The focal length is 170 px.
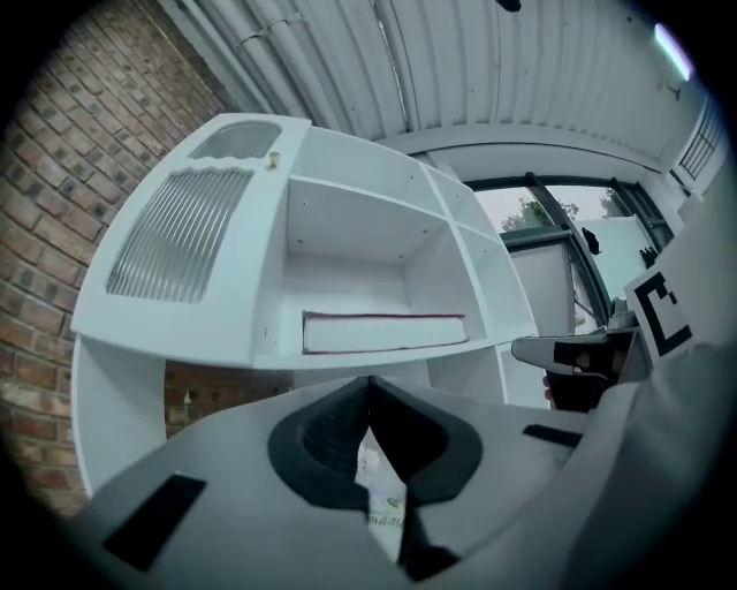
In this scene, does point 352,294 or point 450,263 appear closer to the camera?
point 450,263

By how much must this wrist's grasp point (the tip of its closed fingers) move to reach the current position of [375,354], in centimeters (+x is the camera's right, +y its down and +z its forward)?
(0.2, 2.8, 10.4)

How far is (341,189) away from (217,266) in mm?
272

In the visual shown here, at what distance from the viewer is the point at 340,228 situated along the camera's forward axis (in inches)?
17.04

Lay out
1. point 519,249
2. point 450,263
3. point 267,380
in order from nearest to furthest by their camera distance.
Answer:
point 450,263
point 267,380
point 519,249

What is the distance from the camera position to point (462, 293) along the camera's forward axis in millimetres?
385

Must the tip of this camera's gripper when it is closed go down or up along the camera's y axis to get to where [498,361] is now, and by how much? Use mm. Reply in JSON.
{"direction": "down", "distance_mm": 93}

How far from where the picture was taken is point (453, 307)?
0.406m

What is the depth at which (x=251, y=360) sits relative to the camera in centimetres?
14.8

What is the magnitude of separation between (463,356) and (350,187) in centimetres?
46.9

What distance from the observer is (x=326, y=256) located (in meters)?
0.534

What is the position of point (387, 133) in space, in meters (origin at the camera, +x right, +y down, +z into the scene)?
(0.177, -1.436, 1.257)

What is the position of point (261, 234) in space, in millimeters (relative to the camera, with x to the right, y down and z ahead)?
(-138, -74, 201)

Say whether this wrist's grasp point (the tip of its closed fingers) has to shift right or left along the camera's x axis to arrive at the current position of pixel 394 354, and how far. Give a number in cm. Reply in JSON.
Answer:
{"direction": "right", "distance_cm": 2.7}

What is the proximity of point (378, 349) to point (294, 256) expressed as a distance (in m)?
0.399

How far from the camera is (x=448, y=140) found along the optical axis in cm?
117.3

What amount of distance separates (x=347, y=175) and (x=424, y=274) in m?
0.466

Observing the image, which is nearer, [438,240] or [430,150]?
[438,240]

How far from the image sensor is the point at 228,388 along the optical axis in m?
0.471

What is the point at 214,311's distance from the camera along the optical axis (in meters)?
0.147

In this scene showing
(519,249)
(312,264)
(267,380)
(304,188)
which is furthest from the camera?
(519,249)

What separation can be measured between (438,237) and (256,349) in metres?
0.493

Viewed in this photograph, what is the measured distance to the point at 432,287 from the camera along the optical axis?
0.481 meters

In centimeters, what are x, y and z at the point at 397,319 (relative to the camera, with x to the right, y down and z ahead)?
(4.4, 4.3, 25.4)

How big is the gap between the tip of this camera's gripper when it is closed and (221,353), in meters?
0.154

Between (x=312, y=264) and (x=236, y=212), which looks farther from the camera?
(x=312, y=264)

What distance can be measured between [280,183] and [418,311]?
0.484m
